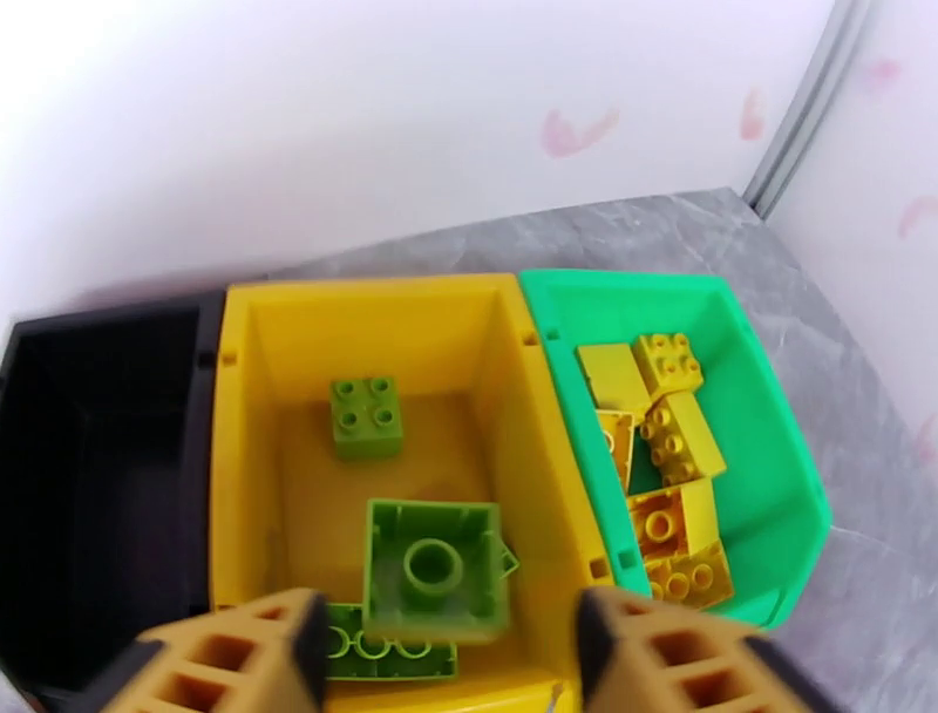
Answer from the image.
[request] left or right of the gripper, the black container at [93, 470]?
[reply] Left.
[request] Would the green container at [773, 470] remain out ahead of the end effector after it moves 20 centimeters forward? (yes/no)
[reply] No.
[request] To get my fingers lined up with the green container at [773, 470], which way and how far do I move sideways? Roughly is fine.
[reply] Right: 15 centimeters.
[request] remaining fingertip advance to the black container at [93, 470]? Roughly is fine.
[reply] About 10 centimeters.
